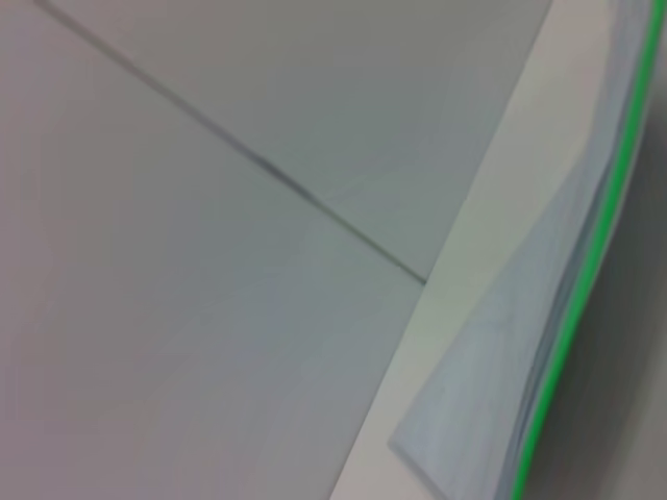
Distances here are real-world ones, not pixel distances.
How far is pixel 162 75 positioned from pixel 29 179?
0.343 feet

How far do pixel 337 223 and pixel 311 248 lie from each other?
0.028 metres

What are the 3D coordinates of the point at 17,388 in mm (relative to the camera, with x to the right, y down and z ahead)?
(-171, 75, 354)

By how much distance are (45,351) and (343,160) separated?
0.774ft

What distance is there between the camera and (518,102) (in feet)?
1.842

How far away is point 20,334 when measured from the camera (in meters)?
0.356

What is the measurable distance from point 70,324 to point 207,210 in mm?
106

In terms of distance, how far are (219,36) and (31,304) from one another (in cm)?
20.9

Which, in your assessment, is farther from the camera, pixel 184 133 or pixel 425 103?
pixel 425 103

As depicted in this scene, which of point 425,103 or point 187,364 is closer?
point 187,364

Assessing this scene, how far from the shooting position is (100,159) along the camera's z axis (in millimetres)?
376

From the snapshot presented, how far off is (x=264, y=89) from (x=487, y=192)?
190 millimetres

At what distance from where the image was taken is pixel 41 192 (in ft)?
1.174

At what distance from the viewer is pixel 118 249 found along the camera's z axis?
0.375 meters

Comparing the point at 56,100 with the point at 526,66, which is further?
the point at 526,66

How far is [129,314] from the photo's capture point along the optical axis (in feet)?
1.257

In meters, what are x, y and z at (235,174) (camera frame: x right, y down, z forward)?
(-0.060, -0.052, 0.417)

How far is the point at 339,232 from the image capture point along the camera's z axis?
45.7 centimetres

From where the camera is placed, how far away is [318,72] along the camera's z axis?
0.470 m

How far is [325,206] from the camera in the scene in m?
0.453

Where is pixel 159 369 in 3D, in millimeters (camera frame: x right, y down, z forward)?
(-102, 71, 390)
